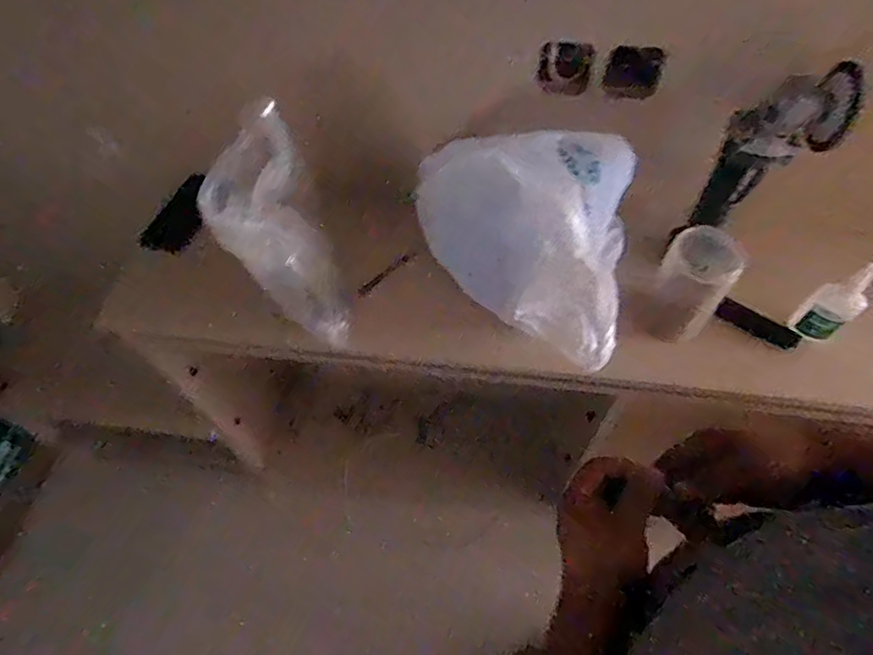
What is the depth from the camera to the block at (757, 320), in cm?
75.0
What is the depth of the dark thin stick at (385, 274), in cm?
77.7
